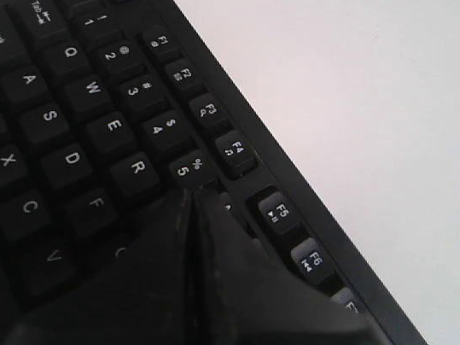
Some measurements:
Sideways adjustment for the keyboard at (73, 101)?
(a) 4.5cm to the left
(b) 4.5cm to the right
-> (a)
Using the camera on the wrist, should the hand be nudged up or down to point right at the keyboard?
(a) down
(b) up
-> (b)
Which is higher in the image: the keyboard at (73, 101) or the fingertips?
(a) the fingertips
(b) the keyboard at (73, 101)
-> (b)
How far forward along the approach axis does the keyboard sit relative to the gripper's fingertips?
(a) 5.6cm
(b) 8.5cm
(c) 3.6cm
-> (a)
